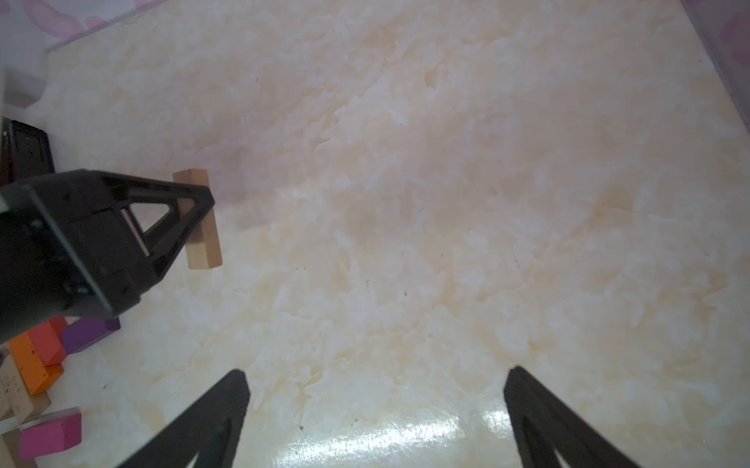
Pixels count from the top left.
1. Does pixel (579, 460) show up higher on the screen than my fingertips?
no
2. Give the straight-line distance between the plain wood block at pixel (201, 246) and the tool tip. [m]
0.190 m
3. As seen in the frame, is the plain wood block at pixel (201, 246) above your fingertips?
yes
